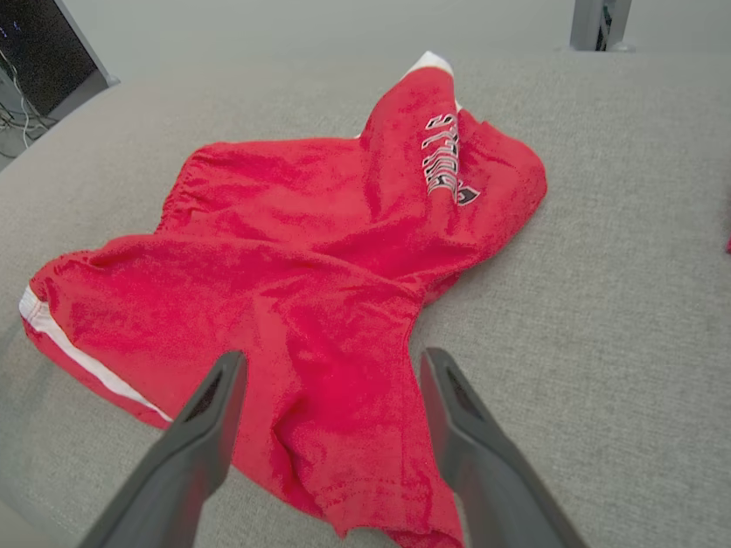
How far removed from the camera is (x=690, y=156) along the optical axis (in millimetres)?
268

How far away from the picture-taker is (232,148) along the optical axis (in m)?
0.317

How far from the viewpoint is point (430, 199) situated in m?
0.232

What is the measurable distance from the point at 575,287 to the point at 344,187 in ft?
0.511

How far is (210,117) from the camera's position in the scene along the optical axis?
0.438 metres

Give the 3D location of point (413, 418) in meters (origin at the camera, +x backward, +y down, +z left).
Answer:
(-0.168, 0.057, -0.019)

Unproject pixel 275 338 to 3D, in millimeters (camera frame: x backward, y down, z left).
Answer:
(-193, 29, 41)

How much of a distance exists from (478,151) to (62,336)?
0.279 meters

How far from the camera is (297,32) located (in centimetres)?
77.2

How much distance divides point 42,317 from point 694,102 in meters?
0.444

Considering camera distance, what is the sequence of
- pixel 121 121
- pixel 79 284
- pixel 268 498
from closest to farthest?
pixel 268 498
pixel 79 284
pixel 121 121

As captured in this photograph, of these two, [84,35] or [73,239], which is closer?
[73,239]

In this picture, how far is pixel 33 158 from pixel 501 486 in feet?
2.087

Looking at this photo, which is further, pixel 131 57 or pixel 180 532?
pixel 131 57

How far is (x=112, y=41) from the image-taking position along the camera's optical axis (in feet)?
3.055

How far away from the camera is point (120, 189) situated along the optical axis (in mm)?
383

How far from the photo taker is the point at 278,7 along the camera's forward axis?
74.9cm

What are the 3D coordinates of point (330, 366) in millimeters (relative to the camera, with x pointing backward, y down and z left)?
(-194, 42, 16)

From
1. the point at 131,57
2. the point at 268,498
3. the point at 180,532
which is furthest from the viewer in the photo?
the point at 131,57

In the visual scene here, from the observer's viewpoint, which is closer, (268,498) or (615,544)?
(615,544)

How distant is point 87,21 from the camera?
2.993 feet

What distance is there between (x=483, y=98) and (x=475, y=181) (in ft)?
0.421

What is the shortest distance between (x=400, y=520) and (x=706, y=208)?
225 millimetres
